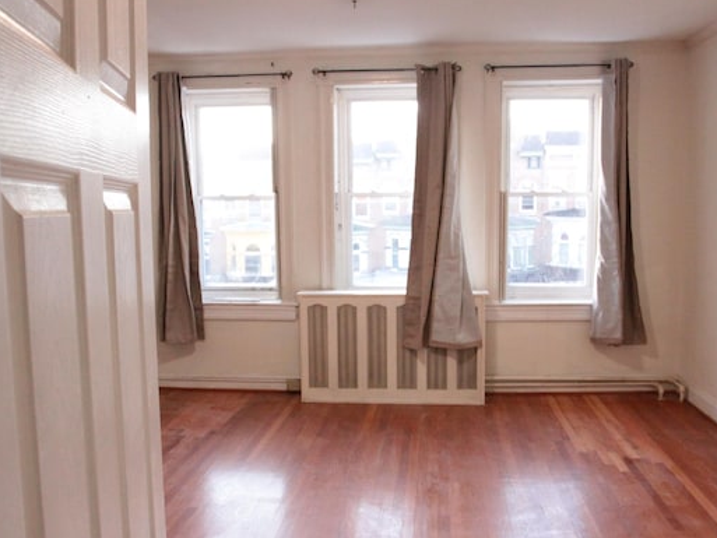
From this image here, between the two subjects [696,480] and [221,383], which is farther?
[221,383]

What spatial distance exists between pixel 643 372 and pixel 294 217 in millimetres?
2760

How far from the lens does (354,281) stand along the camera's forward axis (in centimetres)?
423

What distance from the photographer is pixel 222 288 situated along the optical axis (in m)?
4.32

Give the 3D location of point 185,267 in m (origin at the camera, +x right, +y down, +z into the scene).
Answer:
(-1.23, -0.01, 4.07)

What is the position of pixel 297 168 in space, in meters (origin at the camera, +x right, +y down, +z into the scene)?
(-0.44, -0.72, 4.12)

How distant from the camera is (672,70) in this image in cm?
384

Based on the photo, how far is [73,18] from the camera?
2.35 ft

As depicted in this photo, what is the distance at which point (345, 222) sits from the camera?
164 inches

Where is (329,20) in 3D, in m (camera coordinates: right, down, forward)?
(-0.17, -1.46, 3.37)

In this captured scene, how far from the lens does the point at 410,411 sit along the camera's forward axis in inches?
148

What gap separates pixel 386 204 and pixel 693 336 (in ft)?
7.53

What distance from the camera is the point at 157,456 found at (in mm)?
1034

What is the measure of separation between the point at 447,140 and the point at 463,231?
0.64 meters

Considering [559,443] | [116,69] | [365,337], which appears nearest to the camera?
[116,69]

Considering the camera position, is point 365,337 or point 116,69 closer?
point 116,69

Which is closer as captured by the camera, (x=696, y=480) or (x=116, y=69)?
(x=116, y=69)

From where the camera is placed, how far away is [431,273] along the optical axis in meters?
3.81

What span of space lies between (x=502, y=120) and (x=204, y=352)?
2752mm

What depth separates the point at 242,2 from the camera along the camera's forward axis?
3080mm

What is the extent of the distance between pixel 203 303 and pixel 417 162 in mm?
1864

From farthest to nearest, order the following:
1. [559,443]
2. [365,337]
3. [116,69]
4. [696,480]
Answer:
[365,337], [559,443], [696,480], [116,69]

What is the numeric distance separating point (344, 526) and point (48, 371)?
2.01 meters
